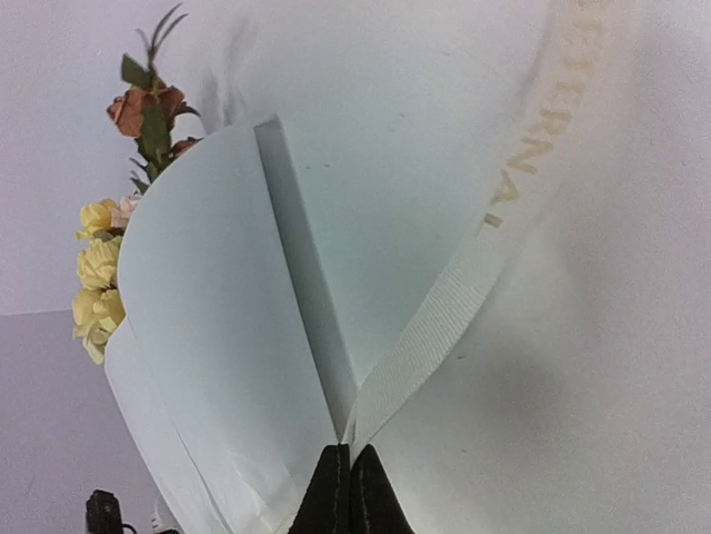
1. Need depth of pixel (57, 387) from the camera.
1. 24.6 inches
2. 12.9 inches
1
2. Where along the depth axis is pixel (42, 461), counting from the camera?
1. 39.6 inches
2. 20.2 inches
2
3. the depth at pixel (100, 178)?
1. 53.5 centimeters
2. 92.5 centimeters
1
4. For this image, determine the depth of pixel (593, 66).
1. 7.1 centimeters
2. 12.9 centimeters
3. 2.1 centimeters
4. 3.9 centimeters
1
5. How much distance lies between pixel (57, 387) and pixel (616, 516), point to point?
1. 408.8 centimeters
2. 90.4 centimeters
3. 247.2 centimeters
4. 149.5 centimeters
2
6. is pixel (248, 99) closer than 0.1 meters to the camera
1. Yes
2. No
2
